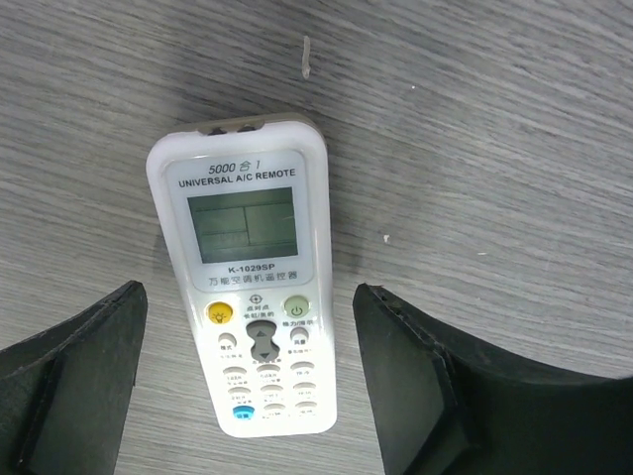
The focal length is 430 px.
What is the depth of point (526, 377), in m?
0.07
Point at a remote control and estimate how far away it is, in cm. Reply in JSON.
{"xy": [238, 169], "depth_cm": 11.3}
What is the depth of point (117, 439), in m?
0.12
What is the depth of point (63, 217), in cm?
14.7
